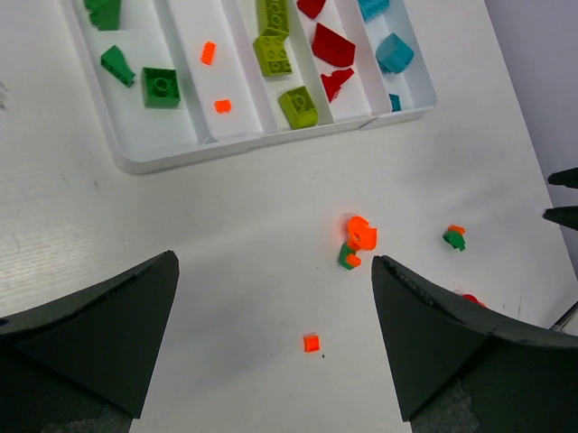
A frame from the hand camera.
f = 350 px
The left/right displacement of the white plastic tray at <163, 33> relative to the tool tip is 13.0 cm left.
The left/right displacement of the green brick at <295, 103> relative to the tool tip is 1.1 cm right.
